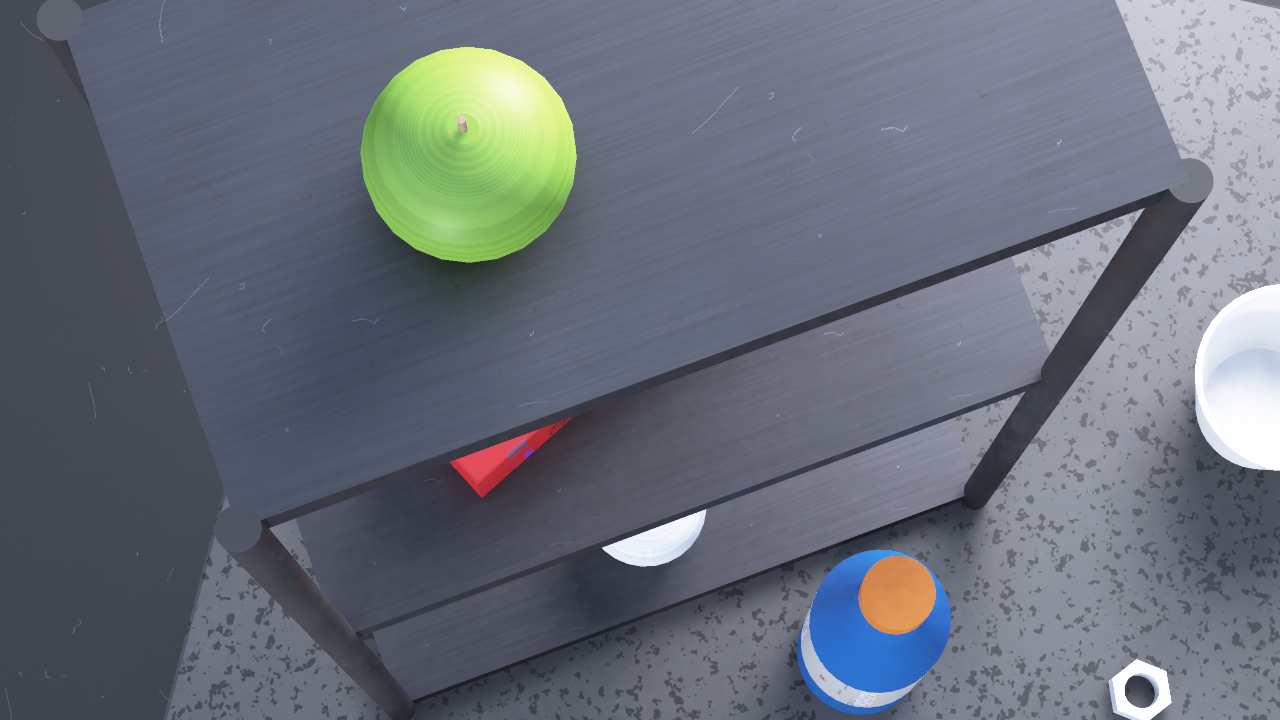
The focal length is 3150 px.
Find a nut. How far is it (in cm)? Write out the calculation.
Position in the image: (1157, 683)
Edge pixels: (1111, 695), (1168, 685)
Size in pixels = sqrt((1168 - 1111)**2 + (695 - 685)**2) = 58 px
True size ~ 2.7 cm
Distance from the camera = focal length * true size / size in pixels = 3150 * 2.7 / 58 = 146.6 cm
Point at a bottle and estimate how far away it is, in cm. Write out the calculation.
Position in the image: (873, 631)
Edge pixels: (820, 585), (922, 677)
Size in pixels = sqrt((922 - 820)**2 + (677 - 585)**2) = 137 px
True size ~ 5.8 cm
Distance from the camera = focal length * true size / size in pixels = 3150 * 5.8 / 137 = 133.4 cm
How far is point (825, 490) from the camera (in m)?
1.49
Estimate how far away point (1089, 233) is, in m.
1.53
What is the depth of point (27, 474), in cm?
229.1
